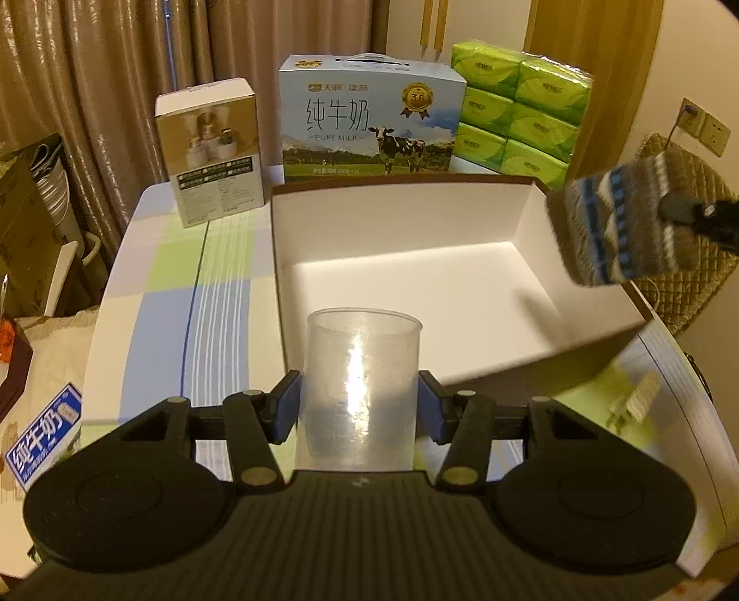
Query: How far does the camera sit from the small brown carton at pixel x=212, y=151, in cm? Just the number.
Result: 41
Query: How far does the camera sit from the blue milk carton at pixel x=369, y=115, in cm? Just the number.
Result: 47
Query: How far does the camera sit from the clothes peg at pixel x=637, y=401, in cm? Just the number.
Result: 27
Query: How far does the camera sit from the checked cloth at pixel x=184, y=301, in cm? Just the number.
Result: 38
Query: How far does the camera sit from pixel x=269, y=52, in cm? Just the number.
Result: 104
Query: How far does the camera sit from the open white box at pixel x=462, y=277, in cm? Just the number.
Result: 44
